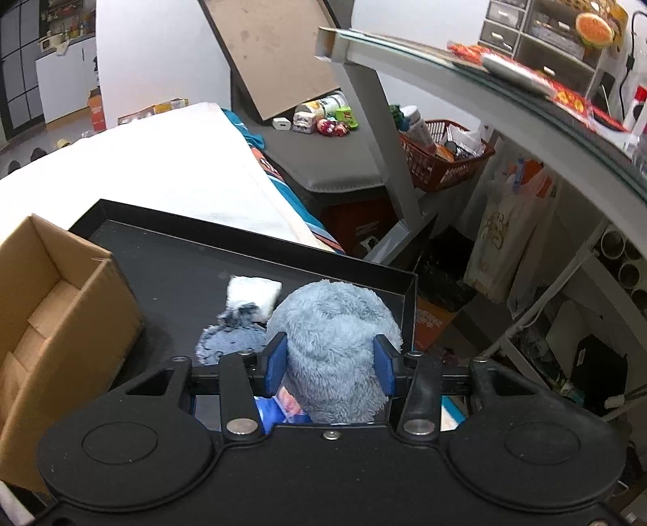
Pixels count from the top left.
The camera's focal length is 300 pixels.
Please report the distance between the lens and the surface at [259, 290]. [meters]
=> 0.252 m
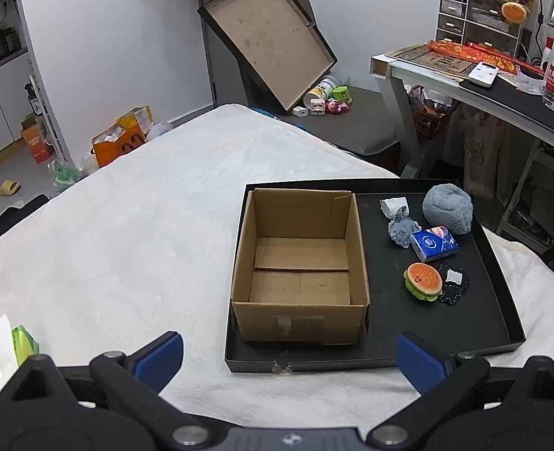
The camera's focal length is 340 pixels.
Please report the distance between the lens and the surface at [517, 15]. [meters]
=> 0.510 m
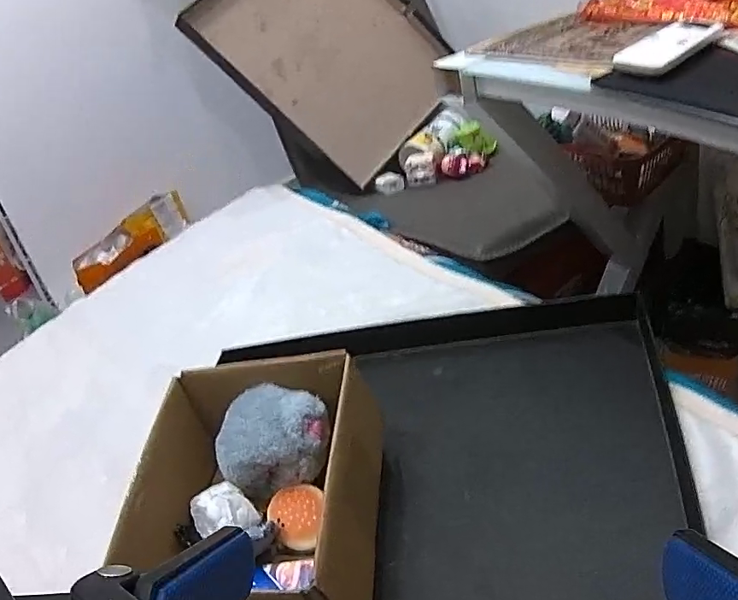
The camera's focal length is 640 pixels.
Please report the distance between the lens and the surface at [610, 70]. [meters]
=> 0.465 m
